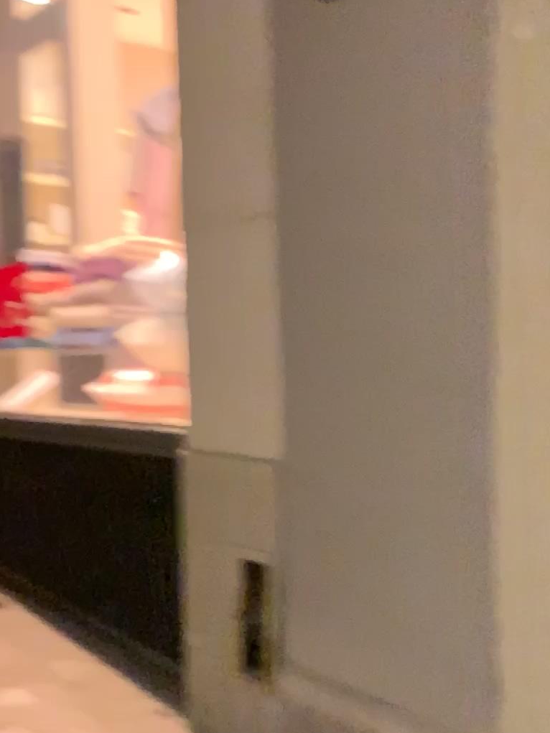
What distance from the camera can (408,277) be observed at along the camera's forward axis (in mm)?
2115

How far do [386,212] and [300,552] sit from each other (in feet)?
2.46

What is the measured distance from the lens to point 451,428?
2.03m

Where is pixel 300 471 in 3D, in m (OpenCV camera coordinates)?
(0.05, 0.22, 2.41)

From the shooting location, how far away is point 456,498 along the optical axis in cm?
203

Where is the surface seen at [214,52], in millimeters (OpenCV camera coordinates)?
(-130, -682, 2549)

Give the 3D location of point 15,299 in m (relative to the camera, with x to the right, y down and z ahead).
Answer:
(-0.93, -0.24, 4.19)

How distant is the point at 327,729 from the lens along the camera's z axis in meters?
2.27

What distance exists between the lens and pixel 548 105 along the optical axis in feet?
6.03

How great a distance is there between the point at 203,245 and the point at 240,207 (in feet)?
0.41

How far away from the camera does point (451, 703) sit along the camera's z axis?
6.70ft

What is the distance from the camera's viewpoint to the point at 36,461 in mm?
3916

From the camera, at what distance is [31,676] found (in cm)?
310

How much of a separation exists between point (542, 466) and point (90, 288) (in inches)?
84.1

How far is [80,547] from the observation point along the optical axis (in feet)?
12.2
